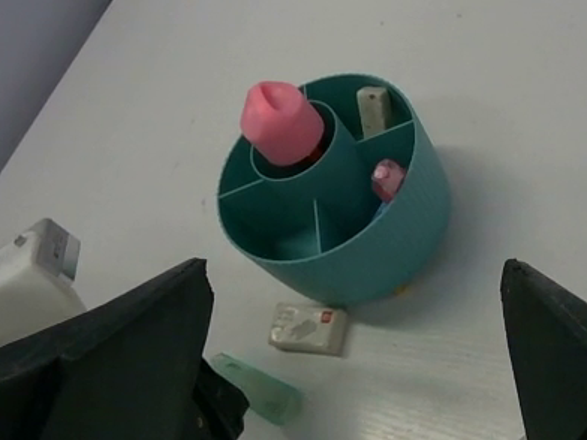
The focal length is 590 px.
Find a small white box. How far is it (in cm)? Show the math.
Position in the image: (309, 325)
Edges: (306, 352), (310, 304)
Apparent size = √((310 - 306)² + (352 - 304)²) = 48 px
Physical size ≈ 3.3 cm
Distance from the camera = focal length · physical size / apparent size = 590 · 3.3 / 48 = 40.6 cm
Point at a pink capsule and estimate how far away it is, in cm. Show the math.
Position in the image: (388, 178)
Edges: (378, 195), (395, 162)
Apparent size = √((395 - 378)² + (195 - 162)²) = 37 px
Physical size ≈ 2.1 cm
Distance from the camera = focal length · physical size / apparent size = 590 · 2.1 / 37 = 33.5 cm
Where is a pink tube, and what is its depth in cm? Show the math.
Position in the image: (282, 121)
Edges: (250, 89), (310, 155)
Apparent size = √((310 - 250)² + (155 - 89)²) = 89 px
Physical size ≈ 5.1 cm
Distance from the camera = focal length · physical size / apparent size = 590 · 5.1 / 89 = 33.8 cm
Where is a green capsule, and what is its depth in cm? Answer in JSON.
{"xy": [262, 392], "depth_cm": 40.7}
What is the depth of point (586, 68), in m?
0.45
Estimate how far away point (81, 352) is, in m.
0.09
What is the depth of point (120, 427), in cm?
9.9
